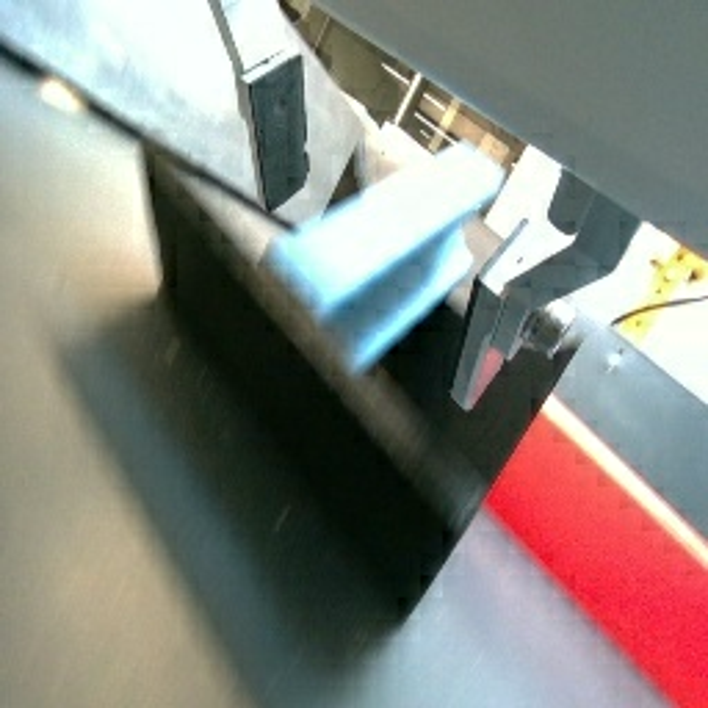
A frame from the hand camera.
farther from viewpoint point <371, 463> vs point <601, 432>	point <601, 432>
sensor-to-point <172, 405> distance	5 in
depth of point <446, 543>	3 in
camera depth of point <239, 482>	4 in
estimated depth of point <341, 640>	4 in
point <338, 432> distance from viewpoint	4 in
